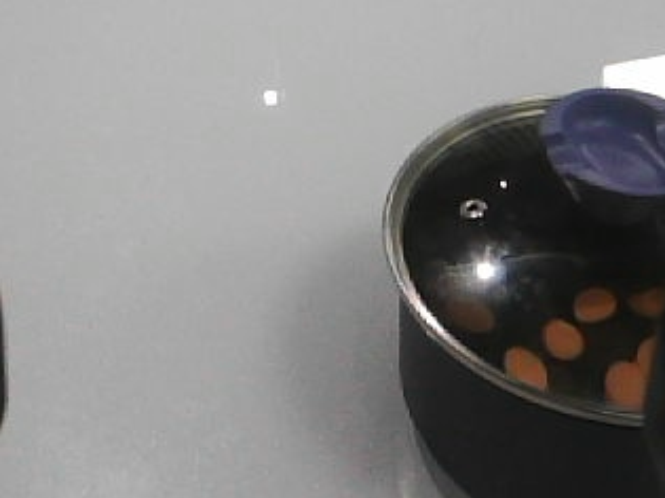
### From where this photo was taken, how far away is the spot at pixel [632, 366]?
35.4cm

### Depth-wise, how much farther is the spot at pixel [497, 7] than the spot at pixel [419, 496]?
26.0cm

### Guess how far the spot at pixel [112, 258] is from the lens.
52.6cm

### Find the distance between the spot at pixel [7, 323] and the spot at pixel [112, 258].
5.9cm

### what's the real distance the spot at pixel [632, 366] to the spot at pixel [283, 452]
15.5cm

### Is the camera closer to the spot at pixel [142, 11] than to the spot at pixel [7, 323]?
No

